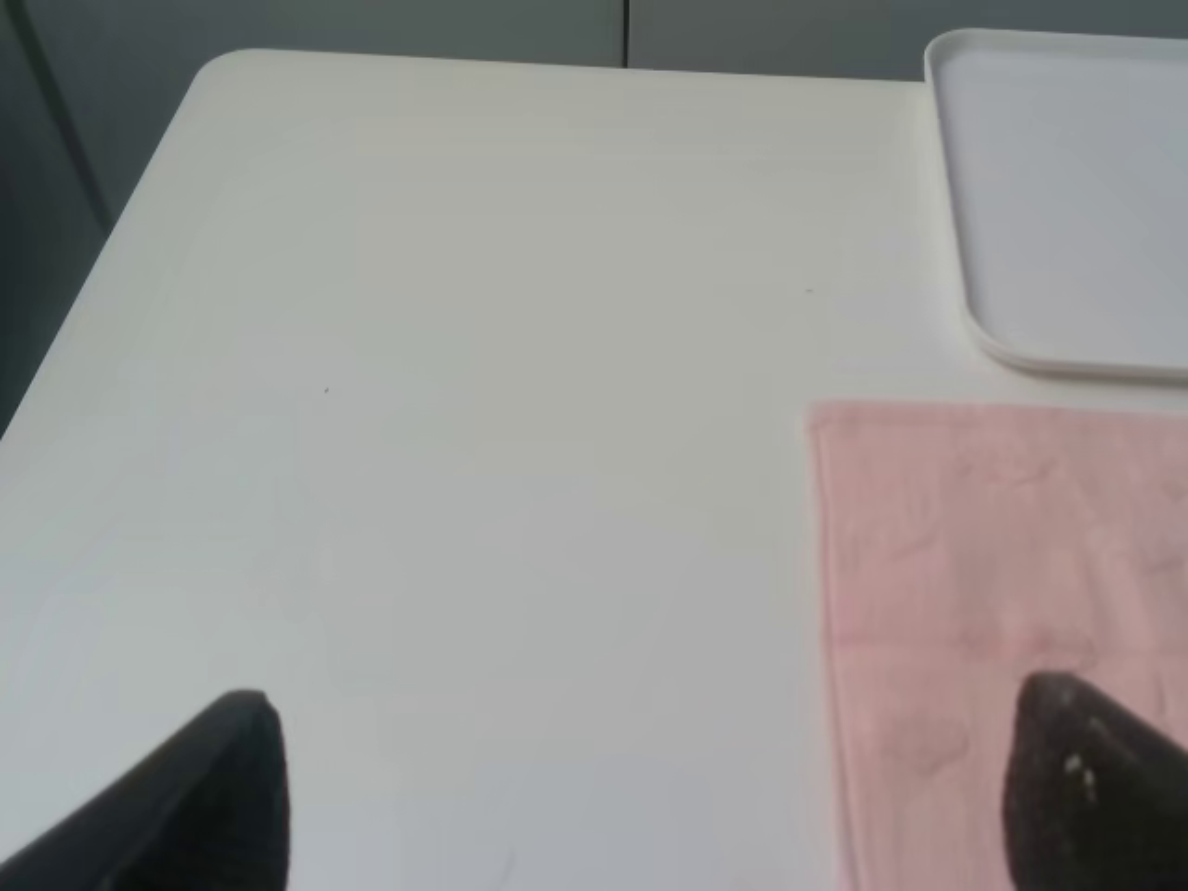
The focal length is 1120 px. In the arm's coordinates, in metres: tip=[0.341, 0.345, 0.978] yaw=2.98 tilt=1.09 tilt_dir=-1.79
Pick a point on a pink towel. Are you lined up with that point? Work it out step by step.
Pink towel: pixel (1003, 594)
Going straight down, the gripper lands: below the picture
Offset right in the picture ~ 0.153 m
Offset up in the picture ~ 0.148 m
Picture right, in the arm's axes = (cos(yaw), sin(yaw)) = (cos(2.98), sin(2.98)) = (-0.987, 0.161)
Picture up, in the arm's axes = (-sin(yaw), cos(yaw)) = (-0.161, -0.987)
Move = offset right * picture right + offset up * picture up = 0.153 * (-0.987, 0.161) + 0.148 * (-0.161, -0.987) = (-0.175, -0.121) m
Goal = tip + move = (0.341, 0.345) + (-0.175, -0.121) = (0.166, 0.224) m
Distance to move = sqrt((-0.175)**2 + (-0.121)**2) = 0.213 m
Lined up (within 0.02 m)? 0.213 >= 0.02, so no
